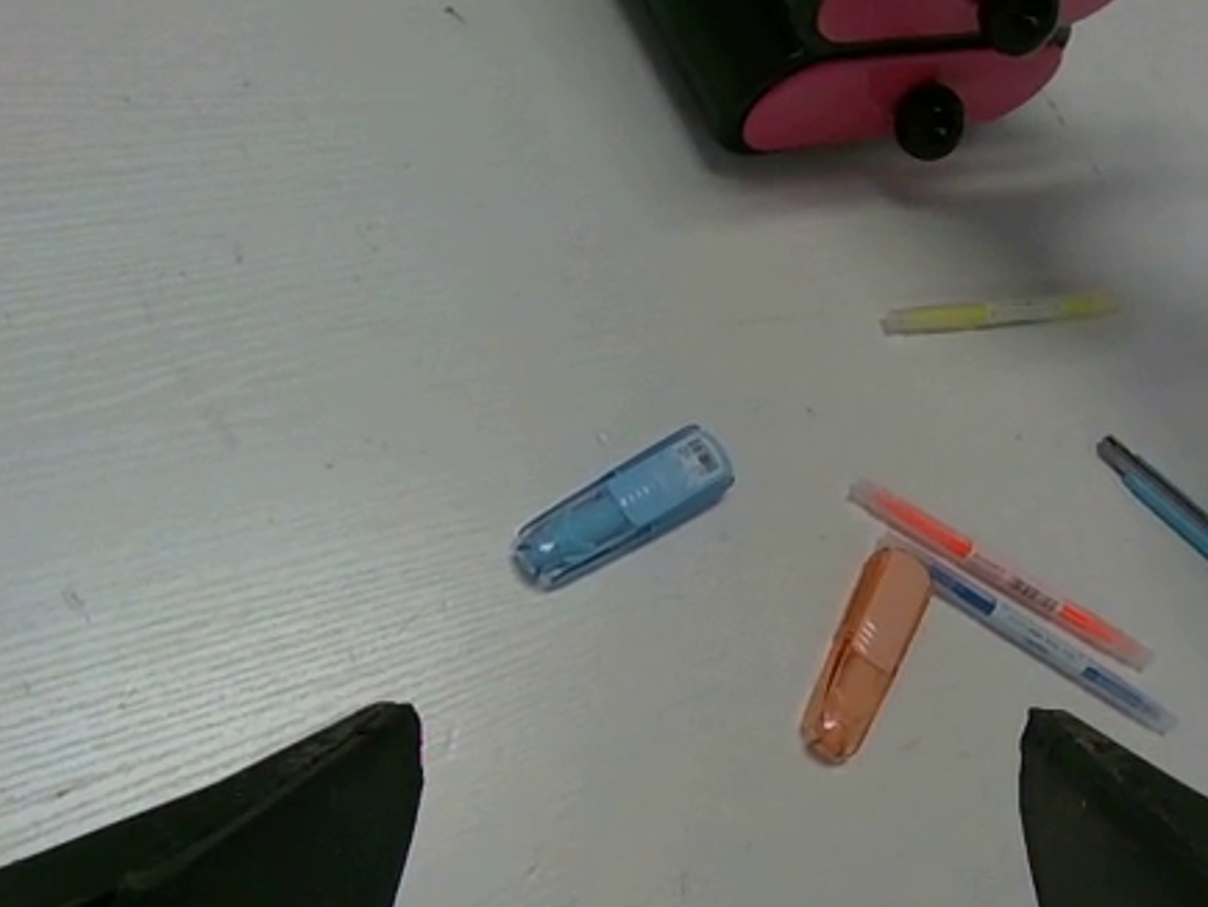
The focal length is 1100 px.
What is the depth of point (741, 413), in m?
0.414
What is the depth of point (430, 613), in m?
0.334
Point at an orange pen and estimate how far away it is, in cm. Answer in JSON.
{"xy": [889, 507], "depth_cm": 42.8}
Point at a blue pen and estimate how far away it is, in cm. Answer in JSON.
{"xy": [1148, 485], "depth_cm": 50.4}
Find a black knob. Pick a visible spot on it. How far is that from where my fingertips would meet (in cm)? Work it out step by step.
Where the fingertips would meet: pixel (713, 732), depth ≈ 14.9 cm
Black knob: pixel (1017, 12), depth ≈ 41.1 cm
Ahead = object depth - fingertip depth = 41.1 - 14.9 = 26.2 cm
Right of the fingertips ≈ 10.6 cm
Down from the fingertips ≈ -24.3 cm
Total distance = √(ahead² + right² + down²) = √(26.2² + 10.6² + (-24.3)²) = 37.3 cm
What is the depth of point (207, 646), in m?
0.302
